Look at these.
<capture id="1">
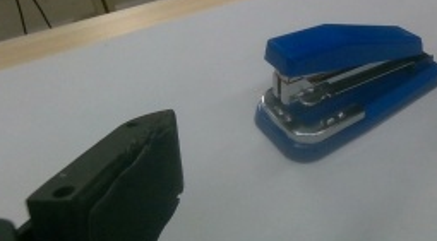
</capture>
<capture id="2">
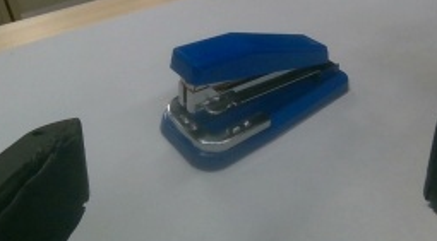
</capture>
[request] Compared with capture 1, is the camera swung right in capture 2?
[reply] yes
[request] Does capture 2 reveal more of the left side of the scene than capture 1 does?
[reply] no
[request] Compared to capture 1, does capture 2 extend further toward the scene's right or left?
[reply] right
